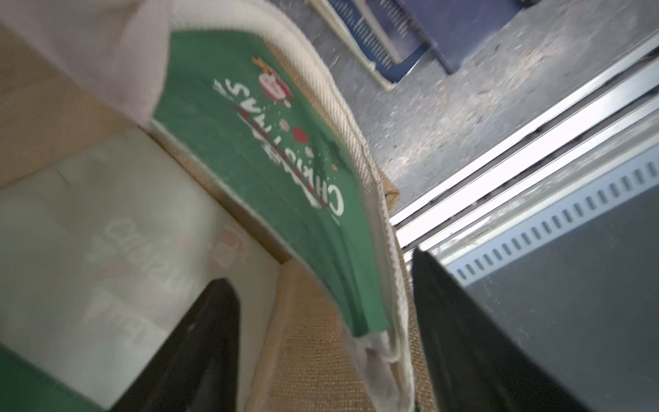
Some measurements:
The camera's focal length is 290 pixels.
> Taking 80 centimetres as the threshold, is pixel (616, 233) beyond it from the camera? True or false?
false
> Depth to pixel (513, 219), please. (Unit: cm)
33.6
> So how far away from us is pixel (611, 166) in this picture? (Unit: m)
0.309
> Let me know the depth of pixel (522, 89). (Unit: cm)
27.8
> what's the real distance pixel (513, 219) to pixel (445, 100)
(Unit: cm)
15.1
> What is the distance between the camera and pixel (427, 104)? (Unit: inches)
11.0
